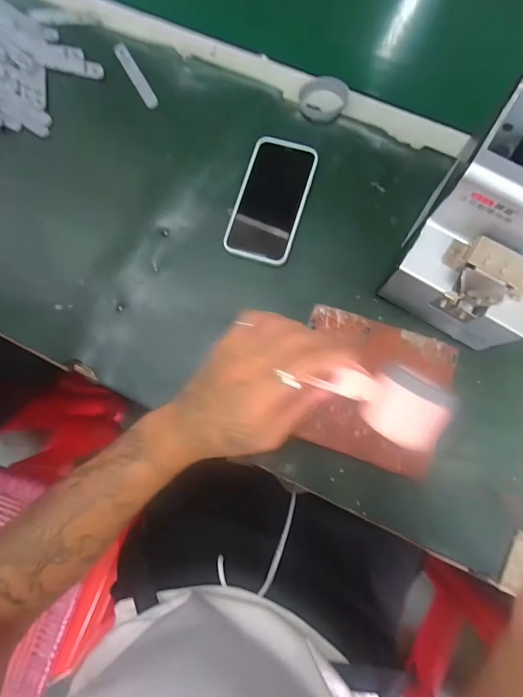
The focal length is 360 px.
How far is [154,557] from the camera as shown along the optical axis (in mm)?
444

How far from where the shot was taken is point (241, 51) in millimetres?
459

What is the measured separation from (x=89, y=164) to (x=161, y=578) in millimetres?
517

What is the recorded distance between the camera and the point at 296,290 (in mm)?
412

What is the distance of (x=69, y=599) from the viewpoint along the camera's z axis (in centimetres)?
59.0

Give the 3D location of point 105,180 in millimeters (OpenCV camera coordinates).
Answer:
(-195, -211, 454)

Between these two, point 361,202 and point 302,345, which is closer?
point 302,345

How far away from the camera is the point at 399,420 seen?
284mm

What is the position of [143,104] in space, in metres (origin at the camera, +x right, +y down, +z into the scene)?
(-0.147, -0.304, 0.450)

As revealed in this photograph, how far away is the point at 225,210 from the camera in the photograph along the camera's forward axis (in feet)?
1.36

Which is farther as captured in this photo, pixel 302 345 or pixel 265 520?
pixel 265 520

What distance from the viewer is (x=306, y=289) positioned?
16.24 inches

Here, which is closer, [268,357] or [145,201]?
[268,357]

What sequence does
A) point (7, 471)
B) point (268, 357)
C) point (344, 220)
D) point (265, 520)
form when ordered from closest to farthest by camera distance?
1. point (268, 357)
2. point (344, 220)
3. point (265, 520)
4. point (7, 471)

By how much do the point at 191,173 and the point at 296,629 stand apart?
0.54 m

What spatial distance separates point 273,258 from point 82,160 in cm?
27.9

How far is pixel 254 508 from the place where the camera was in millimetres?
474

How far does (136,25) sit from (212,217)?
0.933 ft

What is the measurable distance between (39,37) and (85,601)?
828 millimetres

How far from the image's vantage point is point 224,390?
0.27 m

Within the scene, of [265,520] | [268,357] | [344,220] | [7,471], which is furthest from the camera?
[7,471]

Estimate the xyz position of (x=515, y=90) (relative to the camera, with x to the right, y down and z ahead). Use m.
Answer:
(0.192, -0.195, 0.273)

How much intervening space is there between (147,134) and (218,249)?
0.607 feet
